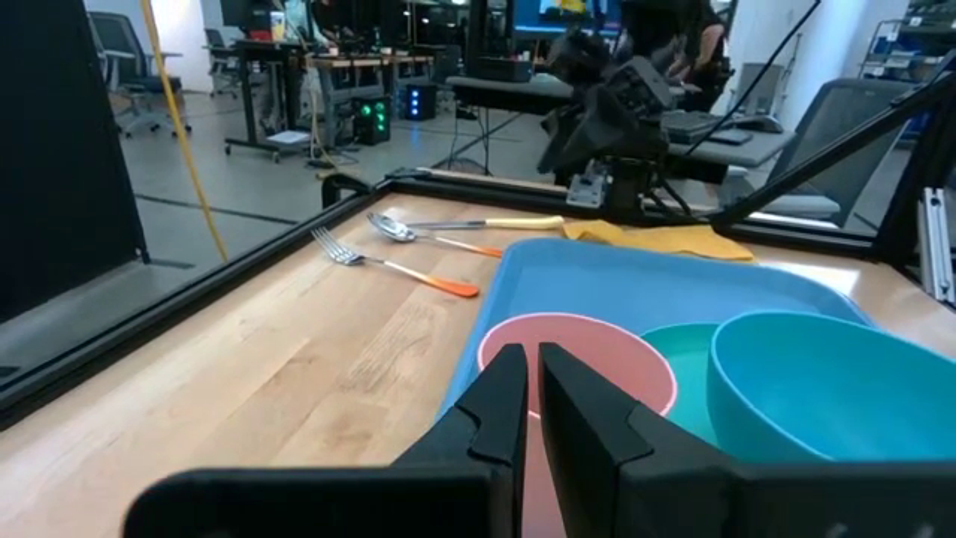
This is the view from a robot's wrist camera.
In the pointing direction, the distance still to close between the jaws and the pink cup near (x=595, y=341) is 0.10 m.
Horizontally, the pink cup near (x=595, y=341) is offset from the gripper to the right.
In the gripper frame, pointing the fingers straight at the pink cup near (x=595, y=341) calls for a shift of 0.04 m right and 0.05 m down.
